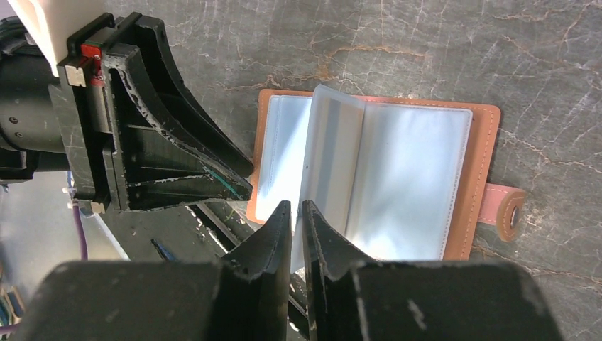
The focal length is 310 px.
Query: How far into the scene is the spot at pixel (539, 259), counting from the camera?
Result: About 6.0 inches
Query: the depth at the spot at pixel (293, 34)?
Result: About 8.8 inches
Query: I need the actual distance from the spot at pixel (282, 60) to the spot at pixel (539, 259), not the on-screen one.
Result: About 7.9 inches
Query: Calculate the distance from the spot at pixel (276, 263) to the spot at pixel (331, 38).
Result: About 7.0 inches
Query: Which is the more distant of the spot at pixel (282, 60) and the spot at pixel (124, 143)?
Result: The spot at pixel (282, 60)
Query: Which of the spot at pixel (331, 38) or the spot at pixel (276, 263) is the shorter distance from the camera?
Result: The spot at pixel (276, 263)
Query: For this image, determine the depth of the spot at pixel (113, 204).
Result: About 7.3 inches
